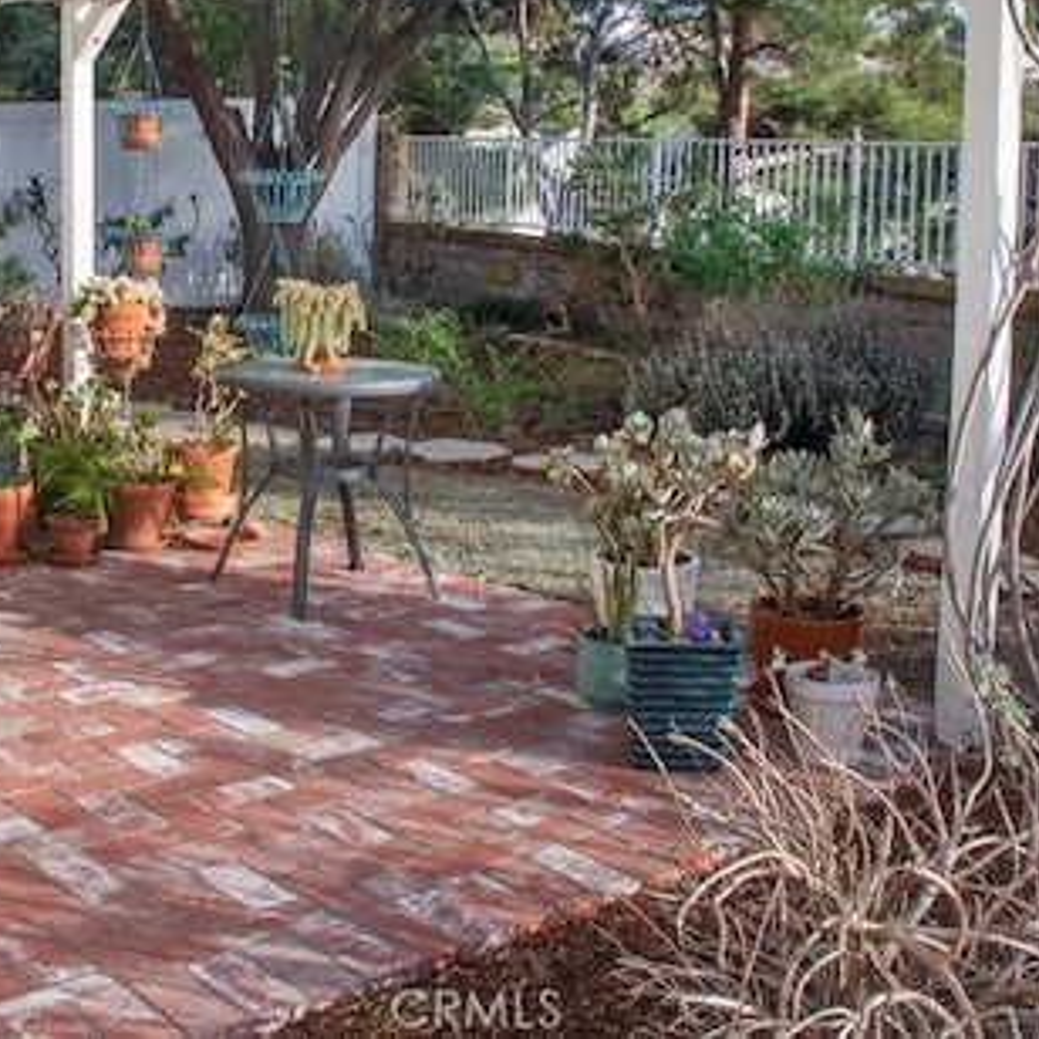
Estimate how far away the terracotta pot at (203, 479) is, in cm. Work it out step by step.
Edge pixels: (203, 437), (203, 522)
Real size ≈ 31.0 cm
Size in the image = 522 - 437 = 85 px
Focal length ≈ 1700 px
Depth = focal length · real size / size in the image = 1700 · 31.0 / 85 = 620.0 cm
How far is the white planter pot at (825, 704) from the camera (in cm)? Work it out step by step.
Edge pixels: (831, 657), (832, 759)
Real size ≈ 23.1 cm
Size in the image = √((832 - 831)² + (759 - 657)²) = 102 px
Depth = focal length · real size / size in the image = 1700 · 23.1 / 102 = 385.0 cm
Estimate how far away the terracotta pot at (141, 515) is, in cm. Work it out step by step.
Edge pixels: (141, 478), (141, 553)
Real size ≈ 26.2 cm
Size in the image = 553 - 478 = 75 px
Depth = focal length · real size / size in the image = 1700 · 26.2 / 75 = 593.9 cm
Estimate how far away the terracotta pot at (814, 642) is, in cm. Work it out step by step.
Edge pixels: (746, 639), (863, 639)
Real size ≈ 29.6 cm
Size in the image = 863 - 746 = 117 px
Depth = focal length · real size / size in the image = 1700 · 29.6 / 117 = 430.1 cm
